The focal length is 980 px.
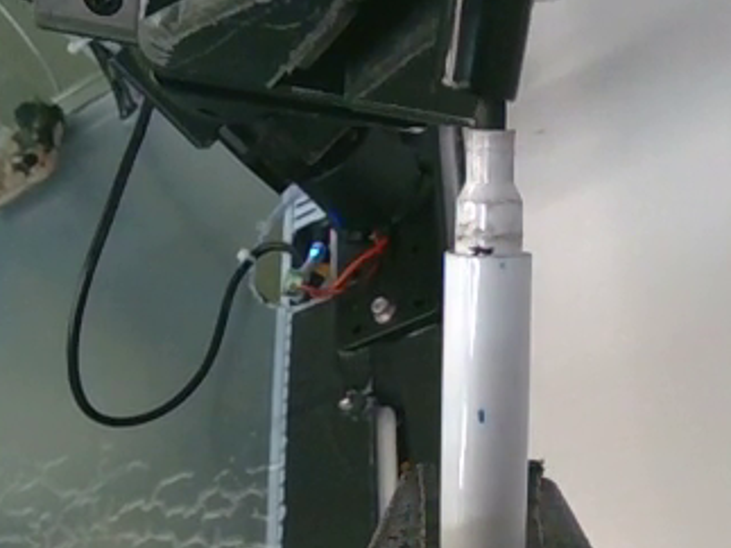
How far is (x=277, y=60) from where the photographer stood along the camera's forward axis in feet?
0.488

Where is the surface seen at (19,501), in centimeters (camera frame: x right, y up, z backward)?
(-22.3, -14.9, -65.6)

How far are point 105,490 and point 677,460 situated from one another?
0.362 m

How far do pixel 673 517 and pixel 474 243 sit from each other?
32.8 cm

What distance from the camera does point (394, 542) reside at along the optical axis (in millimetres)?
108

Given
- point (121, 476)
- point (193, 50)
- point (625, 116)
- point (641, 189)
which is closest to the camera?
point (193, 50)

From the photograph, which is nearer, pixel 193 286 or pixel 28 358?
pixel 193 286

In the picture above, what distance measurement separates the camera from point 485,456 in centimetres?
9.9

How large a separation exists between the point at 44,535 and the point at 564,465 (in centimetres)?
35.2

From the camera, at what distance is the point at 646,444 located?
1.359ft

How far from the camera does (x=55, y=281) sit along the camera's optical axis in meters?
0.783

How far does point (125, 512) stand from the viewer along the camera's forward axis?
1.928ft

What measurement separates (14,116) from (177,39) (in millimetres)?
798

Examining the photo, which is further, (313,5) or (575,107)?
(575,107)

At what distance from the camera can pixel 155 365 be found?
2.133ft

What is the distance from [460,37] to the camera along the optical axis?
10.0cm

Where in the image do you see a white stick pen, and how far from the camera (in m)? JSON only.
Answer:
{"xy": [485, 381], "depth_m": 0.099}

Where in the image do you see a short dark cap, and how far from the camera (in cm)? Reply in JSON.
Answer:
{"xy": [501, 41], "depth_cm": 9.9}

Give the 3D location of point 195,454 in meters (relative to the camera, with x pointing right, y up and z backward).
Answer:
(-0.097, -0.106, -0.579)
